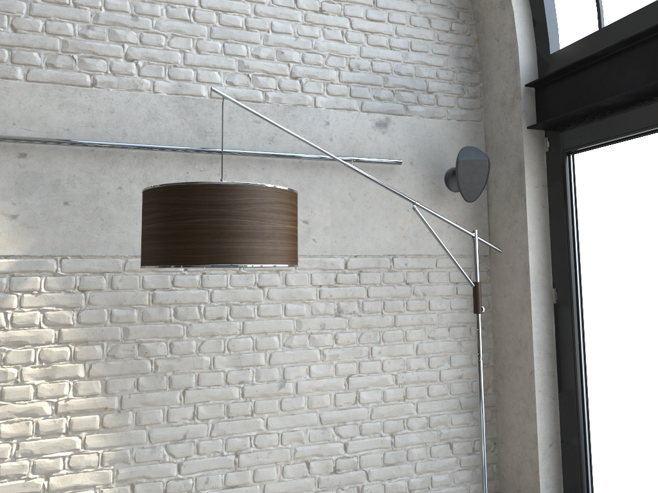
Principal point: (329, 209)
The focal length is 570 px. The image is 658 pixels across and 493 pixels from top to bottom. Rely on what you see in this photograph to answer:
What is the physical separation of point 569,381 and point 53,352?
2458 millimetres

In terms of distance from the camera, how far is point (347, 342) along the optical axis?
9.67ft

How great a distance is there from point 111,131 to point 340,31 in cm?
133

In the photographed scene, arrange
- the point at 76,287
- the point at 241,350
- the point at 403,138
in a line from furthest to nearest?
1. the point at 403,138
2. the point at 241,350
3. the point at 76,287

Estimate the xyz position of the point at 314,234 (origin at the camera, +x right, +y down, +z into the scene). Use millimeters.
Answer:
(-75, 130, 2947)

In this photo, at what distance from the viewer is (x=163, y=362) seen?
264 cm

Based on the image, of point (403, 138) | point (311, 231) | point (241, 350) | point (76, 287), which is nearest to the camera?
point (76, 287)

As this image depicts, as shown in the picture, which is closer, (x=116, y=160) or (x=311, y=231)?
(x=116, y=160)

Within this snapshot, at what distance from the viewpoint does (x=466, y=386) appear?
10.4 ft

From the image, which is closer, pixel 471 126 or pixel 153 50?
pixel 153 50

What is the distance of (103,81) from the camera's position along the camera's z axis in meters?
2.67

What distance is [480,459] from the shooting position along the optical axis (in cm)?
273

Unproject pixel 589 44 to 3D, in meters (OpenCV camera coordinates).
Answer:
(1.28, -0.81, 2.78)

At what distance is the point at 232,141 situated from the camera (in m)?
2.85

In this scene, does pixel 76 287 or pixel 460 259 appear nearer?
pixel 76 287

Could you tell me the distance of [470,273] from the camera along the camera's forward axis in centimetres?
325

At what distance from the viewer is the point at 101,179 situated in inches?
103

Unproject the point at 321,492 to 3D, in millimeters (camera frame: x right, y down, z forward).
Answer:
(-37, 1407, 2829)

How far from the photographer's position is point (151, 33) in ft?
9.10

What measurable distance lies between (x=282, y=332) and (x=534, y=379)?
1315 millimetres

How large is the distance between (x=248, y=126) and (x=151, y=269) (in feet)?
2.80

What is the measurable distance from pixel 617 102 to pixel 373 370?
176 cm

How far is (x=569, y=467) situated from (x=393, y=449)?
878 millimetres
